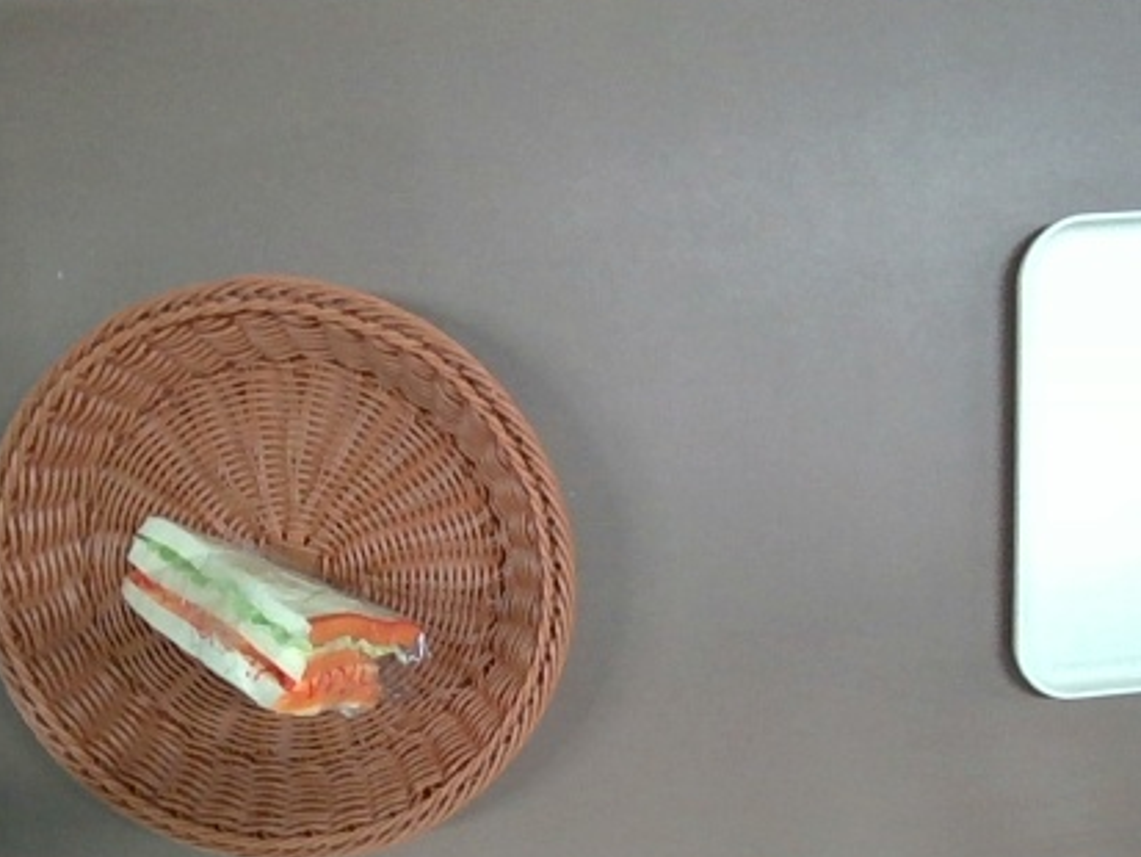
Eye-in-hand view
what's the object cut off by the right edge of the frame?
a white rectangular tray
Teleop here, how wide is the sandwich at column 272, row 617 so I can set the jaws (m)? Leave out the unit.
0.065
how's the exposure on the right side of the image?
overexposed, washed out to white
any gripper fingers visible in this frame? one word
No
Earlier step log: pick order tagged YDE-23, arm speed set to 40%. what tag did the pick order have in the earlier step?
YDE-23
